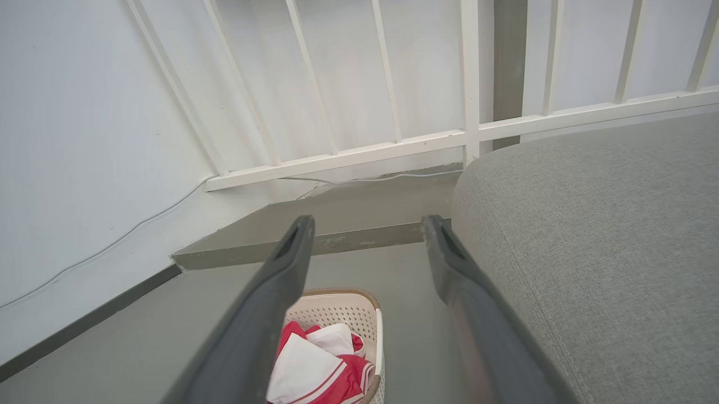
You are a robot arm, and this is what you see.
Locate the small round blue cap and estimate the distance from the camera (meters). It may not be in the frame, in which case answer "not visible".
not visible
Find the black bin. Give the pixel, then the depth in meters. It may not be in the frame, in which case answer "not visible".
not visible
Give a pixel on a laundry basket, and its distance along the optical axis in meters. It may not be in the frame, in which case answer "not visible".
(342, 308), 0.561 m
